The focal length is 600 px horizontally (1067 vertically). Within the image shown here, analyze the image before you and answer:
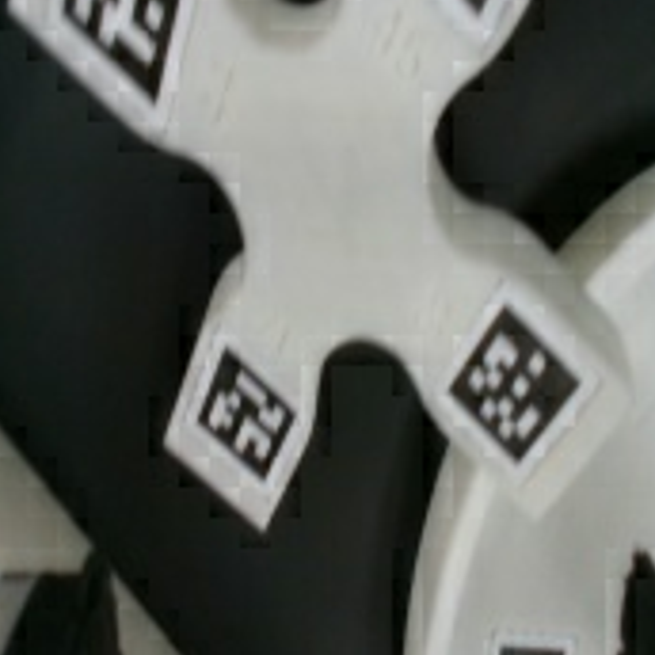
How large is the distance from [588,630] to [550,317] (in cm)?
8.6

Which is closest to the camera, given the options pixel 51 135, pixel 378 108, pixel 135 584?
pixel 378 108

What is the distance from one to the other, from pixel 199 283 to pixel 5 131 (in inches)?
2.05

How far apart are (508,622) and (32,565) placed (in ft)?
0.43

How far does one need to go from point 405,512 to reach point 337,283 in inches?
2.52

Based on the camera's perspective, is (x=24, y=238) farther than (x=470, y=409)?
Yes

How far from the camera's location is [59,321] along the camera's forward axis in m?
0.16

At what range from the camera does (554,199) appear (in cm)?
16.3

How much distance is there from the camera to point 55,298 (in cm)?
16.0

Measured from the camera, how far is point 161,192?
157mm

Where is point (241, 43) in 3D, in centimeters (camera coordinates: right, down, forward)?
(-1.6, -2.9, 11.0)

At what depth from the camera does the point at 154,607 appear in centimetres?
17.7

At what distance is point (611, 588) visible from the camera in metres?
0.18

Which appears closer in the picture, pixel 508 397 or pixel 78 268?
pixel 508 397

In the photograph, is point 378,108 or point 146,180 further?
point 146,180

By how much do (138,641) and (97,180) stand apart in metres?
0.07

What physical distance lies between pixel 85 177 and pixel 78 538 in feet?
0.18

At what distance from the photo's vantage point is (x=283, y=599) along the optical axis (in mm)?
178

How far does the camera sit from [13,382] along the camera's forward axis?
0.16 metres

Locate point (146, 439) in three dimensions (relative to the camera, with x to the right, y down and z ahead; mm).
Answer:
(-50, 17, 168)

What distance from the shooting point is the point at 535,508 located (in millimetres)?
141

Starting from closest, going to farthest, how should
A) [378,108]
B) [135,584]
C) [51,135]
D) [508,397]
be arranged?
[378,108]
[508,397]
[51,135]
[135,584]

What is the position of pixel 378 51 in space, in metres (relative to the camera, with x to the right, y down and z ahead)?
(0.009, -0.027, 0.105)
